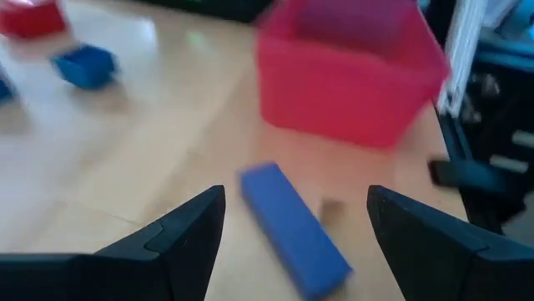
Q: To have my jaws aim straight at the blue block at pixel (318, 267), which way in my camera view: up or down?
A: down
Q: Depth estimate for the blue block at pixel (318, 267), please.
A: approximately 12.7 centimeters
Q: Work out how far left or right the blue block at pixel (318, 267) is from the claw.
A: 1.3 centimeters to the right
